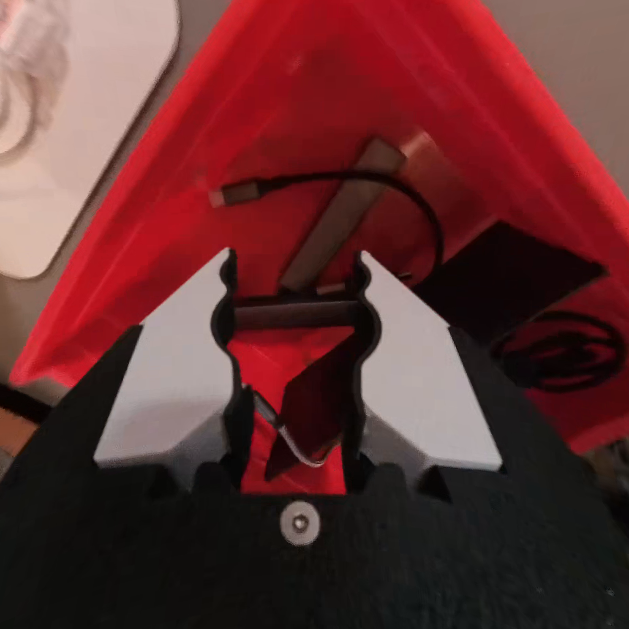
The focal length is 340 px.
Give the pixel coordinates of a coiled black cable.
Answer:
(557,358)

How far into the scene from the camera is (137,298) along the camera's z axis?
0.208 meters

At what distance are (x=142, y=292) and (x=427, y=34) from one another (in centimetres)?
19.7

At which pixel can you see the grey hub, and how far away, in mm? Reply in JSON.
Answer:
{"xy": [347, 215], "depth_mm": 196}

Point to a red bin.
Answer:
(329,26)

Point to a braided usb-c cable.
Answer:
[287, 441]

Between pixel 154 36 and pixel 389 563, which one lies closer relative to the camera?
pixel 389 563

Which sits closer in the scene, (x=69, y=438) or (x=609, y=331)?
(x=69, y=438)

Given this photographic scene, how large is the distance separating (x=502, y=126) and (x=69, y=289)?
159mm

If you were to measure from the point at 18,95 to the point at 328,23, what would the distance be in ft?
0.546

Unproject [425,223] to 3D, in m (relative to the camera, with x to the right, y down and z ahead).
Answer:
(0.065, -0.056, 0.203)

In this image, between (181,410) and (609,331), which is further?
(609,331)

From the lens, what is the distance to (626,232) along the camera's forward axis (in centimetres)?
10.2

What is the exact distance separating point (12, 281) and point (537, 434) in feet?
1.066

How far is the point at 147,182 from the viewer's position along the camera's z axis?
4.14 inches

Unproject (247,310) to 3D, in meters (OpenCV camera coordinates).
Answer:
(-0.035, -0.003, 0.169)

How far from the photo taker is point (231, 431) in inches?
2.90

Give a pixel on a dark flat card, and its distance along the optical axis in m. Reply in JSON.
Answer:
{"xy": [318, 406], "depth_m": 0.215}

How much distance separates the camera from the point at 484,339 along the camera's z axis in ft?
0.501

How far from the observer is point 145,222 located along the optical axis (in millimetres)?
134

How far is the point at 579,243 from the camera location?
13.2 cm

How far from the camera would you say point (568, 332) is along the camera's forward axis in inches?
8.47
